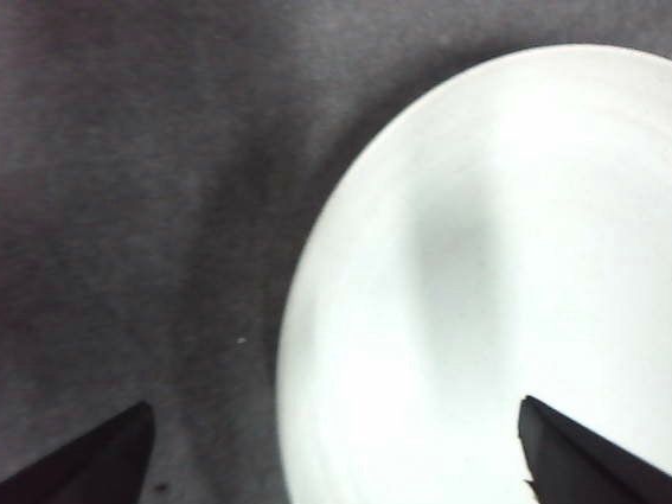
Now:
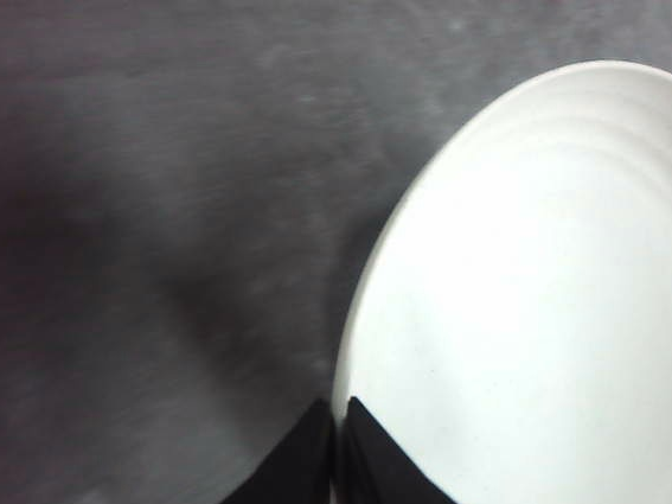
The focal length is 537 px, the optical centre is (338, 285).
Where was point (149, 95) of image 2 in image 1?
out of view
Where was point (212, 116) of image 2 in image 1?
out of view
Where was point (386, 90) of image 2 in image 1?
out of view
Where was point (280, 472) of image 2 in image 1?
on the gripper
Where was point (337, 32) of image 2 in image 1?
out of view
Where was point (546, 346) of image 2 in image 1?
out of view
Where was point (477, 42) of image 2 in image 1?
out of view
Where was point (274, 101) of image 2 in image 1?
out of view
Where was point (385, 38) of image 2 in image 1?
out of view
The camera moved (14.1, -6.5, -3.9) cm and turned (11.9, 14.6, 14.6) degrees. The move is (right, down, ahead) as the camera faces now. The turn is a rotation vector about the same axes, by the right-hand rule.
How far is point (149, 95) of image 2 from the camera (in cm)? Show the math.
Same point in image 1: out of view, so can't triangulate
Depth by eye ~ 31.1 cm
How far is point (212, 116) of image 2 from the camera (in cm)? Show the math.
Same point in image 1: out of view, so can't triangulate
Depth by eye ~ 32.4 cm
